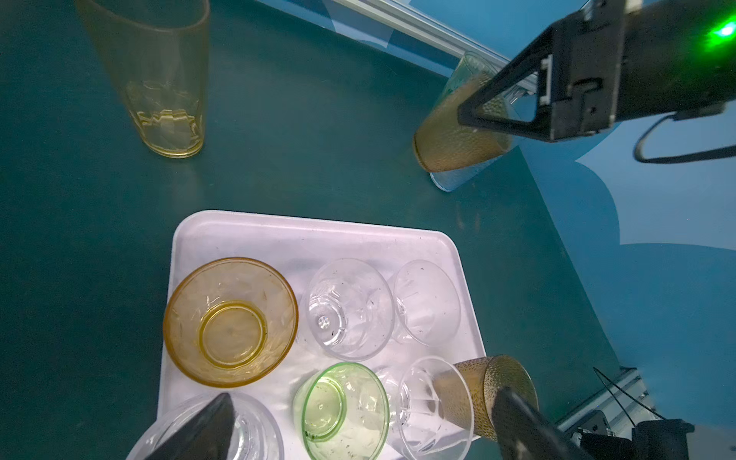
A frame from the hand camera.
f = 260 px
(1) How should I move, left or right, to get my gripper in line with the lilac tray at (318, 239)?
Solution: left
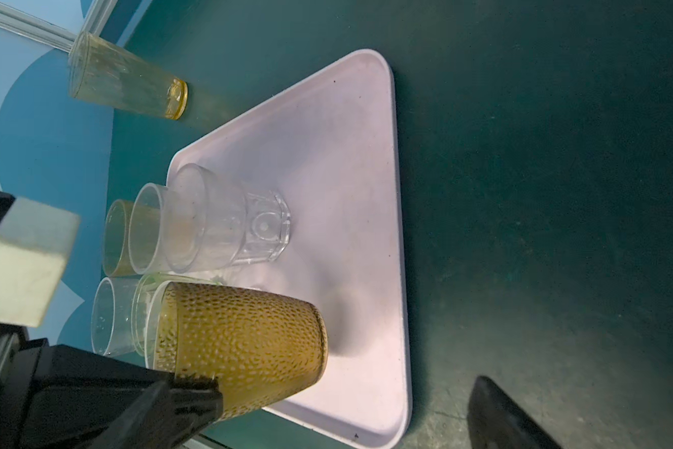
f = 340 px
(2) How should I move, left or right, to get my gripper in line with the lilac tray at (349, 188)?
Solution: right
